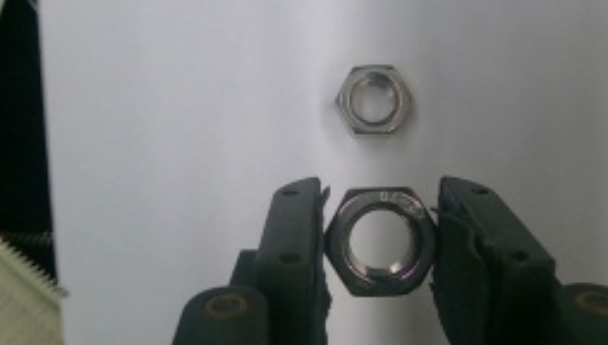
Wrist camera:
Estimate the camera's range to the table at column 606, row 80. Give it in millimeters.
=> 163 mm
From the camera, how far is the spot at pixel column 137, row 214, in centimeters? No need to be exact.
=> 17 cm
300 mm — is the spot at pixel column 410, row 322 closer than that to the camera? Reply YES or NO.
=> YES
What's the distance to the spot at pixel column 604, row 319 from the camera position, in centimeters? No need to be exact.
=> 6 cm
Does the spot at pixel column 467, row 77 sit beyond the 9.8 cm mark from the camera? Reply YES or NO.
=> YES
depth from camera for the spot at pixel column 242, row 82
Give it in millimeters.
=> 169 mm
